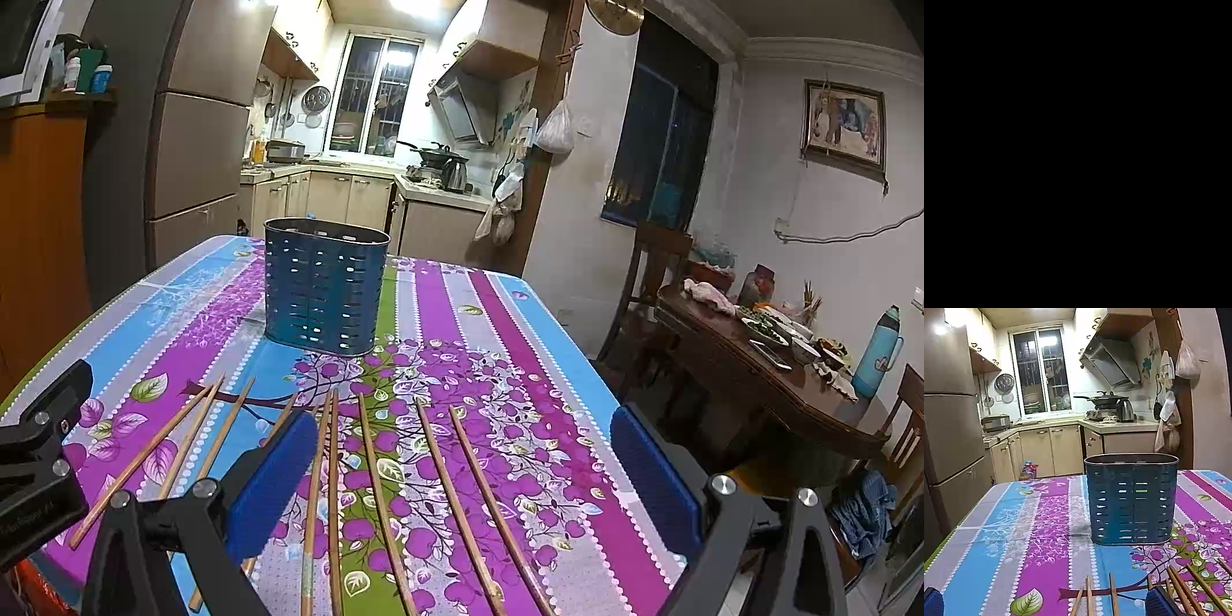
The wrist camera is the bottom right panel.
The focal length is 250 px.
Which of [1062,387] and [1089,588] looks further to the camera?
[1062,387]

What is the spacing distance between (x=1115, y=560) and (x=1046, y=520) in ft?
0.67

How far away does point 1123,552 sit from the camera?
15.19 inches

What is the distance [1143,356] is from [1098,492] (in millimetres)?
2122

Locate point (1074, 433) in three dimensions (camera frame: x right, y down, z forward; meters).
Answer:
(-0.036, -0.363, 3.184)

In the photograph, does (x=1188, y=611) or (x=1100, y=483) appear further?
(x=1100, y=483)

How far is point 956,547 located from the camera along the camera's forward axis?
427 mm

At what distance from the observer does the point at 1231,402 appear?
158.7 centimetres

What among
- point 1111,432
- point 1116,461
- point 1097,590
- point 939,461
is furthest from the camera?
point 1111,432

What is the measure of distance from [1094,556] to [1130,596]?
0.11 meters

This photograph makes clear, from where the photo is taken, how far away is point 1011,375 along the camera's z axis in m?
3.37

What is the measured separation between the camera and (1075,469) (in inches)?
129.86

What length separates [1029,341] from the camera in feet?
11.15

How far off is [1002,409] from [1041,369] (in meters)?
0.82

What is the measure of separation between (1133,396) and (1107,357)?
1.605 feet

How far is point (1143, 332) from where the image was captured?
1967 mm

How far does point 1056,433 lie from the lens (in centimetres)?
317.9

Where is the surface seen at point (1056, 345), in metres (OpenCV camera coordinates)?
(-0.262, -1.749, 3.474)

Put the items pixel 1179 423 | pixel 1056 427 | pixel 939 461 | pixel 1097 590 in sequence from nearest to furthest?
pixel 1097 590 < pixel 939 461 < pixel 1179 423 < pixel 1056 427

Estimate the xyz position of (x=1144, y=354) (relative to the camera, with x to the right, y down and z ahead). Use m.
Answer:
(0.618, -0.998, 2.096)

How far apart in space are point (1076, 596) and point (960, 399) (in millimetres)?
1072

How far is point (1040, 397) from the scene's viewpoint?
361.6cm

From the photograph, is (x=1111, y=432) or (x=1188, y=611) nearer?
(x=1188, y=611)
